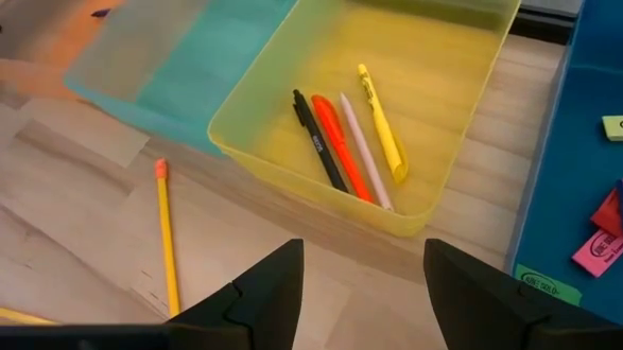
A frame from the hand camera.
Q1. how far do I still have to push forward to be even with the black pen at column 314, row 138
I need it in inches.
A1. roughly 8.9 in

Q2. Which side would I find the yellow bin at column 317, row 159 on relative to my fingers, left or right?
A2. left

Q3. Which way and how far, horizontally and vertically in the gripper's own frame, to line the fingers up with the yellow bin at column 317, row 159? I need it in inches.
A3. left 1.2 in / down 1.2 in

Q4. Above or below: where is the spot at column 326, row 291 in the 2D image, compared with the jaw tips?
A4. below

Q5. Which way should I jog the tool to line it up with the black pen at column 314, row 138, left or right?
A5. left

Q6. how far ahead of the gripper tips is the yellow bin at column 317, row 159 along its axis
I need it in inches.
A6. roughly 8.6 in

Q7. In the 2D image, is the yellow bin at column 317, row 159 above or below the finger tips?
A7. above

